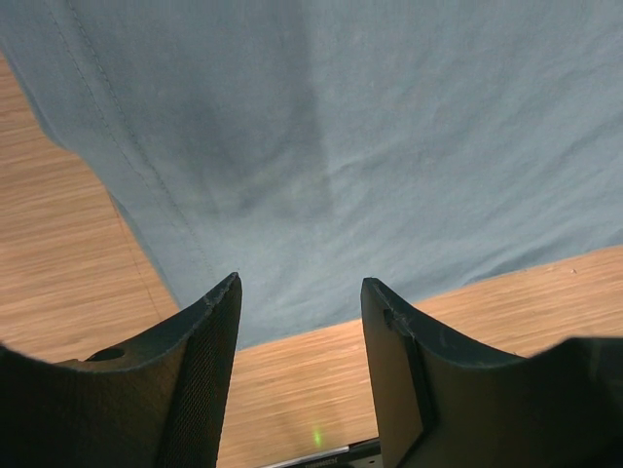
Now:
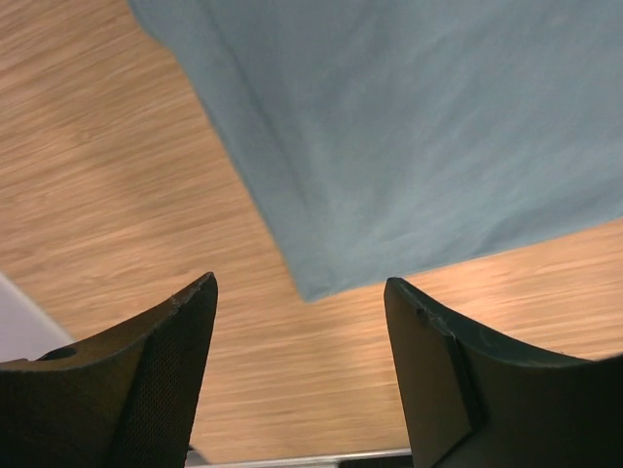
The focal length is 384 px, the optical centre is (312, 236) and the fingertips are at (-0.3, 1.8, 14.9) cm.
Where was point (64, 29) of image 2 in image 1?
out of view
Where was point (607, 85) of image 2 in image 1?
[458, 205]
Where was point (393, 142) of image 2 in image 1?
[299, 237]
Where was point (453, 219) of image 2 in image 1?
[344, 291]
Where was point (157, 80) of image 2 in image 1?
[55, 173]
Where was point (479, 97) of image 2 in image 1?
[371, 208]
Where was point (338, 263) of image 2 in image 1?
[243, 326]
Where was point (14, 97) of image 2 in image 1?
out of view
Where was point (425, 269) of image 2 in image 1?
[319, 328]
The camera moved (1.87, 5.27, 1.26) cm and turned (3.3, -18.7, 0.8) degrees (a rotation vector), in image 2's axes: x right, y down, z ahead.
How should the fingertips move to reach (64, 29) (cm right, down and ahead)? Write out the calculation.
Same point in image 1: out of view, so can't triangulate
Estimated depth: about 15.4 cm
Right of the camera: about -10.1 cm
Down from the camera: about -8.4 cm
Offset = (right, down, depth) - fingertips = (-10.1, -8.4, 15.4) - (-0.3, 1.8, 14.9) = (-9.8, -10.2, 0.5) cm
Would the fingertips close on that exact spot? no
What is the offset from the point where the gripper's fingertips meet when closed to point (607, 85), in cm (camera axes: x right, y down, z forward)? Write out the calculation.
Same point in image 1: (458, 205)
Lens distortion: small
Without the rotation = (458, 205) rotated by (-3.3, 18.7, -0.8) degrees = (627, 220)
Disparity in y = 220 - 85 = 135 px
Pixels from centre = 220 - 236 = -16 px
Depth = (focal length * move down - pixels from centre * move ahead) / disparity = (384 * 5.27 - (-16) * 1.26) / 135 = (2023.68 - (-20.16)) / 135 = 2043.84 / 135 = 15.1 cm
Right of the camera: about 11.8 cm
Down from the camera: about -6.0 cm
Offset = (right, down, depth) - fingertips = (11.8, -6.0, 15.1) - (-0.3, 1.8, 14.9) = (12.1, -7.8, 0.2) cm
Would the fingertips close on that exact spot? no
